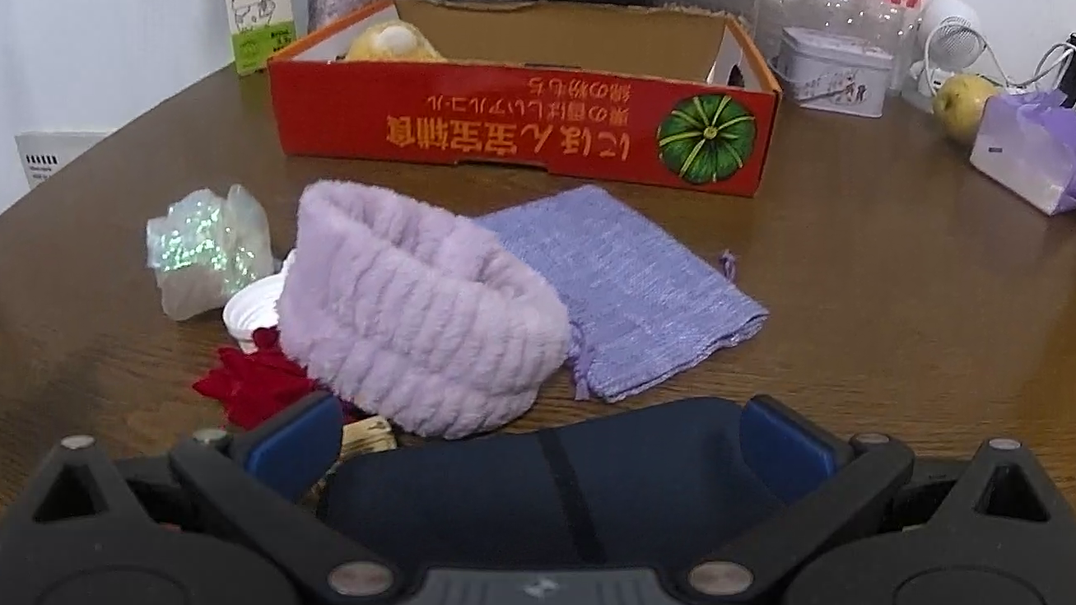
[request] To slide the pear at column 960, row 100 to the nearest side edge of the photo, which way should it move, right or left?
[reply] Right
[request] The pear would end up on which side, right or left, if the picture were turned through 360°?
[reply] Right
